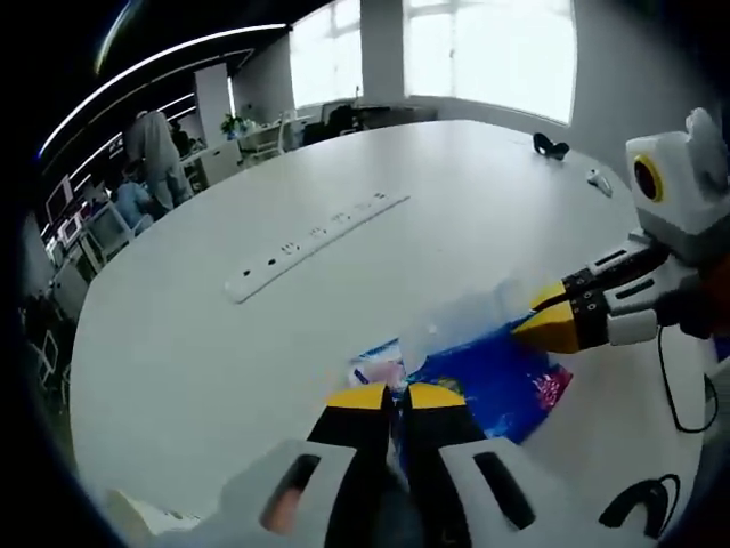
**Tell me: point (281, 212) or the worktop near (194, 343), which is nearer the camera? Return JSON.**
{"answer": "worktop near (194, 343)"}

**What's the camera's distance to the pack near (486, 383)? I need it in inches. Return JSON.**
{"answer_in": 5.2}

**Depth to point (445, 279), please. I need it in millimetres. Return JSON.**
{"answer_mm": 231}

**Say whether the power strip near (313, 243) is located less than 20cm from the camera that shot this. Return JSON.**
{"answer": false}

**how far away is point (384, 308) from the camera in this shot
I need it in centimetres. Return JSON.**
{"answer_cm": 20.7}

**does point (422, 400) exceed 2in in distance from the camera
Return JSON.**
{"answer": true}

